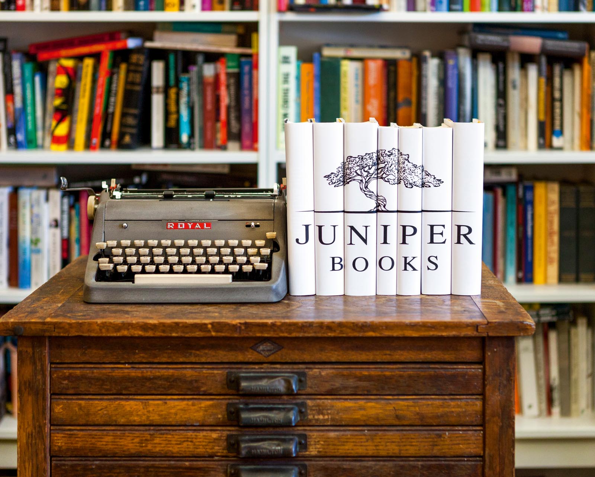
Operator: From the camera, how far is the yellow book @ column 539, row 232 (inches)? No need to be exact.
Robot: The camera is 87 inches from the yellow book @ column 539, row 232.
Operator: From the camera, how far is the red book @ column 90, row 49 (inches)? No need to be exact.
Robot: The camera is 86 inches from the red book @ column 90, row 49.
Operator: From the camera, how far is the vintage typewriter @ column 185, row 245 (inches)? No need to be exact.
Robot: The camera is 63 inches from the vintage typewriter @ column 185, row 245.
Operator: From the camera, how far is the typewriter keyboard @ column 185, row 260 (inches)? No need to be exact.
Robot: The camera is 62 inches from the typewriter keyboard @ column 185, row 260.
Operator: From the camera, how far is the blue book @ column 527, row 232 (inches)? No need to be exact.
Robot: The camera is 88 inches from the blue book @ column 527, row 232.
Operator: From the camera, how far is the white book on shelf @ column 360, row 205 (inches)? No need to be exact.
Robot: The camera is 61 inches from the white book on shelf @ column 360, row 205.
